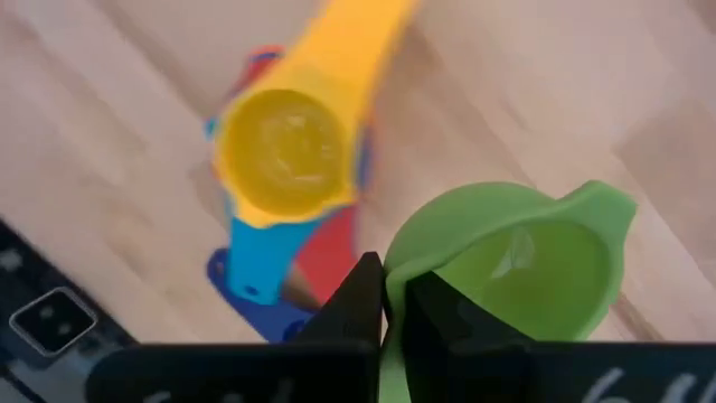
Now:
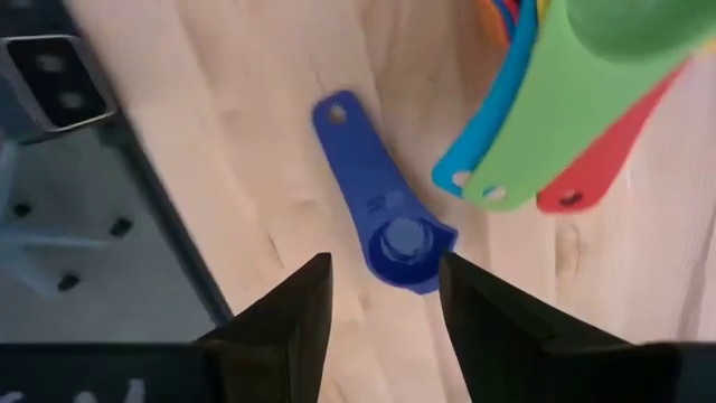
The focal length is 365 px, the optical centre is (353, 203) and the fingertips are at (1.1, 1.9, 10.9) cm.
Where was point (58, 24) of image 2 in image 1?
[39, 274]
